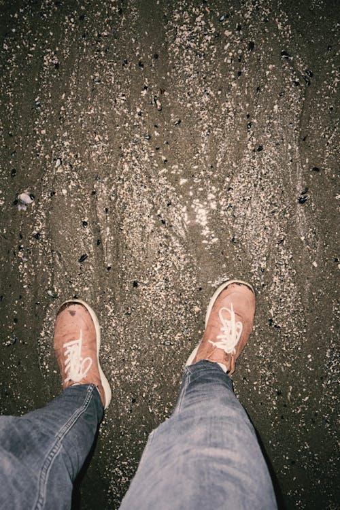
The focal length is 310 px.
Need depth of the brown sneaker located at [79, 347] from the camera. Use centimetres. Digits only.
69.1
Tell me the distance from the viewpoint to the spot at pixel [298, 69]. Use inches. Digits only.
26.2
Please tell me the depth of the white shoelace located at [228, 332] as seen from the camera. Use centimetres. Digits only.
68.3
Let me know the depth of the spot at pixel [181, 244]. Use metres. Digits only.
0.687
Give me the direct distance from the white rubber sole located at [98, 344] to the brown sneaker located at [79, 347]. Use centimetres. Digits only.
4.1
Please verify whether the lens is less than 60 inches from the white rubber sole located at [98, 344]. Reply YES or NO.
YES.
